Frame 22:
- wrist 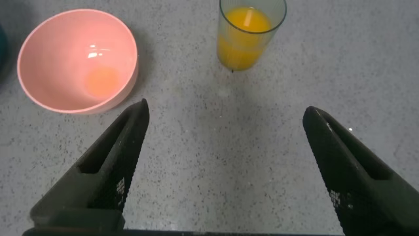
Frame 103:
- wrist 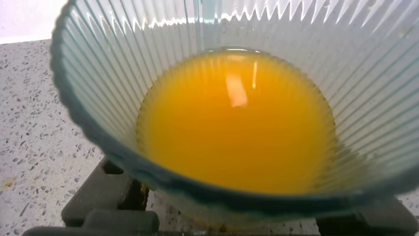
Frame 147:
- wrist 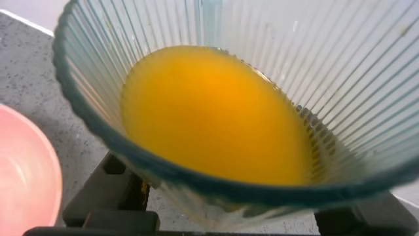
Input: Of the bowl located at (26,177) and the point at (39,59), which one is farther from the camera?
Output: The point at (39,59)
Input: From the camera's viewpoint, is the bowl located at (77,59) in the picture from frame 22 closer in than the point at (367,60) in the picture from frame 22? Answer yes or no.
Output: Yes
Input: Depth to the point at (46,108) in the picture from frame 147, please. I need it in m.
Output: 0.226m
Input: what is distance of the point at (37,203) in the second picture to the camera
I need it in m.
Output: 0.126m
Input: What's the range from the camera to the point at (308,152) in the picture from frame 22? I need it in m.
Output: 0.323m
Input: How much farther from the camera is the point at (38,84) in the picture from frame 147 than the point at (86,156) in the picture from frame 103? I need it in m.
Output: 0.093m
